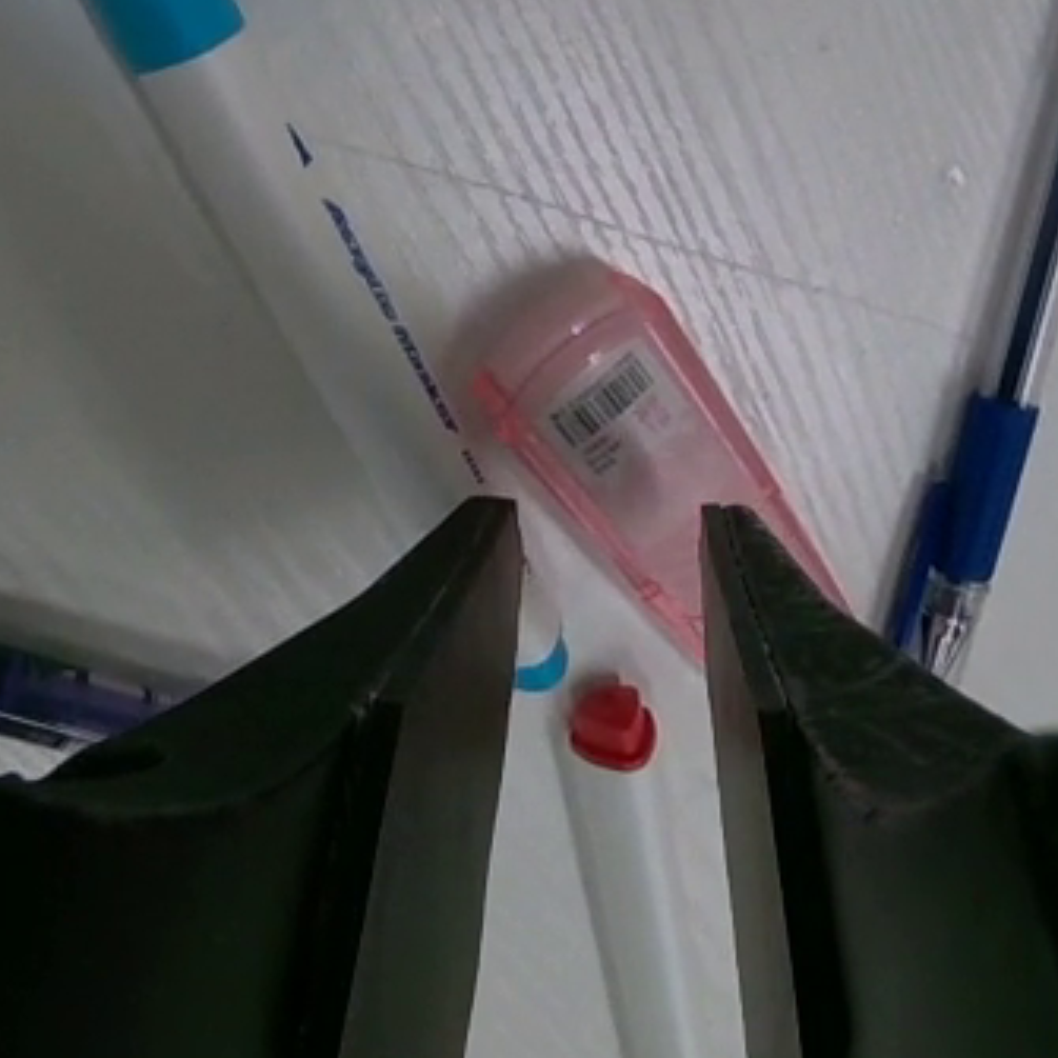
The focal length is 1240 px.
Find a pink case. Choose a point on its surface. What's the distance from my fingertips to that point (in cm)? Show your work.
Where the fingertips would meet: pixel (604, 525), depth ≈ 14.9 cm
Pink case: pixel (598, 390), depth ≈ 15.1 cm
Forward = object depth − fingertip depth = 15.1 − 14.9 = 0.2 cm
Right of the fingertips ≈ -0.1 cm
Down from the fingertips ≈ -1.6 cm
Total distance = √(forward² + right² + down²) = √(0.2² + (-0.1)² + (-1.6)²) = 1.6 cm
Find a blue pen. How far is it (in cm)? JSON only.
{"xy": [964, 513], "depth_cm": 19.4}
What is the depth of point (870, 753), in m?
0.074
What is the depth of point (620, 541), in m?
0.163
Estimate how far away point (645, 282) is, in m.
0.164
